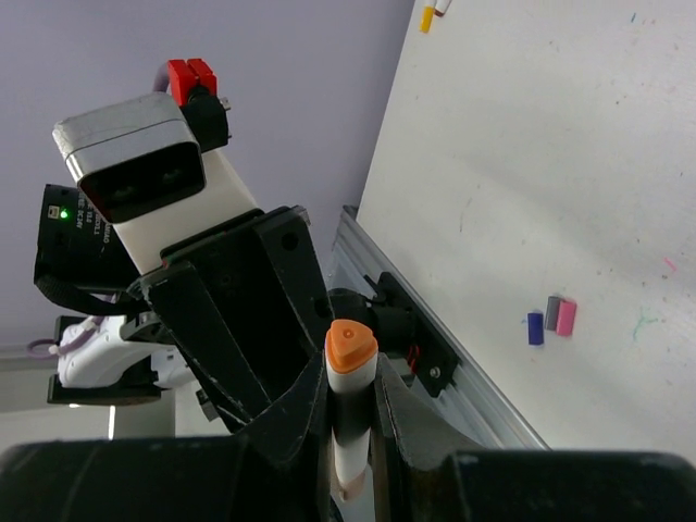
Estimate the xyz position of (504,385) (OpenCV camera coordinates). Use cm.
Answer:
(15.6, 12.4, 45.0)

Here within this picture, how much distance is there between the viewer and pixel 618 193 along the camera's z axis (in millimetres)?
341

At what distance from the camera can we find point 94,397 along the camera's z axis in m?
0.444

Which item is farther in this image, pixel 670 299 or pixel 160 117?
pixel 670 299

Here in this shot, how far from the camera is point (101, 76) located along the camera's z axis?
1.799 ft

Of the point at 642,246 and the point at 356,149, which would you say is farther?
the point at 356,149

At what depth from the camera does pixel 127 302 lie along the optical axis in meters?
0.274

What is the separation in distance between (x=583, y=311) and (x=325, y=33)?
1.703 feet

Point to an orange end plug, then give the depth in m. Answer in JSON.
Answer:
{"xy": [349, 347], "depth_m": 0.102}

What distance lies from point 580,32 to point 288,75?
40.5cm

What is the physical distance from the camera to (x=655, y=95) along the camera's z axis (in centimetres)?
31.7

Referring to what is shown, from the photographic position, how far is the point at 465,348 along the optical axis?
50.6cm

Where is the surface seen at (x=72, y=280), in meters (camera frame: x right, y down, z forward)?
(-0.153, 0.006, 0.228)

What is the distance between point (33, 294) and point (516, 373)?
0.720 metres

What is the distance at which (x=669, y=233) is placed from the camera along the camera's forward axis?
307mm

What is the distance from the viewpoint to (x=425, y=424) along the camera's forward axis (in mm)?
81

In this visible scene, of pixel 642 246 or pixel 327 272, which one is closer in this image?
pixel 642 246

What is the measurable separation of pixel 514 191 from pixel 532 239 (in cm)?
5.5
